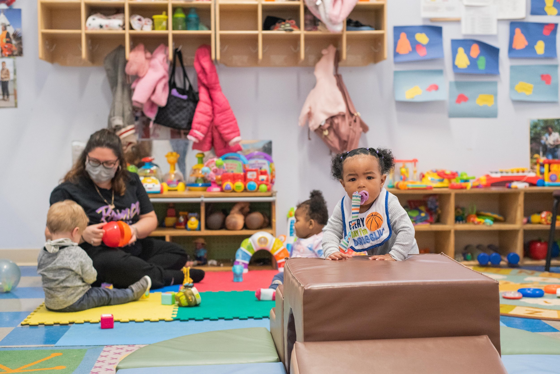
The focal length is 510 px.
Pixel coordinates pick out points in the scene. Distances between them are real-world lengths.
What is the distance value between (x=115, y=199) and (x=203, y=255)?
3.88 feet

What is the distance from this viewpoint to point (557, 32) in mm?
4574

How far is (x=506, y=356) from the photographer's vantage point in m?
1.67

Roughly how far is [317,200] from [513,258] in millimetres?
1943

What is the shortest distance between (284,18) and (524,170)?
8.05 ft

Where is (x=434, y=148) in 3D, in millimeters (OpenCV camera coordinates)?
(1394, -343, 4590)

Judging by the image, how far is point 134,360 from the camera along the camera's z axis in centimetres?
167

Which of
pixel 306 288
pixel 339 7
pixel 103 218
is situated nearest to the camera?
pixel 306 288

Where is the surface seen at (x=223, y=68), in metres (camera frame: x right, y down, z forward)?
(-0.50, -1.04, 4.45)

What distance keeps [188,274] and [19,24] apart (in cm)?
264

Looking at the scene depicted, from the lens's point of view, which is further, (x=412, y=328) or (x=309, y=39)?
(x=309, y=39)

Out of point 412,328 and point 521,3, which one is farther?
point 521,3

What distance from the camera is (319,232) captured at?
3234mm

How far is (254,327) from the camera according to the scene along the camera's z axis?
213cm

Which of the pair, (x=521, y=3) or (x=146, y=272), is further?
(x=521, y=3)

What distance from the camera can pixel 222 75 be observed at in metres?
4.45

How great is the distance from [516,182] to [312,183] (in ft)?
5.66

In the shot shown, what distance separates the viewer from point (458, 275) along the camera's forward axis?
1.43 meters

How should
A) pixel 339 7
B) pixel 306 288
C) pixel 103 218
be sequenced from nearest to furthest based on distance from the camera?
pixel 306 288 < pixel 103 218 < pixel 339 7

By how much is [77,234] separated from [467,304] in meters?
2.18

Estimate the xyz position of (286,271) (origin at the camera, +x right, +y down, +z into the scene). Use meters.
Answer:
(0.02, 0.27, 1.65)

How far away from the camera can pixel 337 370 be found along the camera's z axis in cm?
125

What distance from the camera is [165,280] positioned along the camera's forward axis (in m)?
3.43
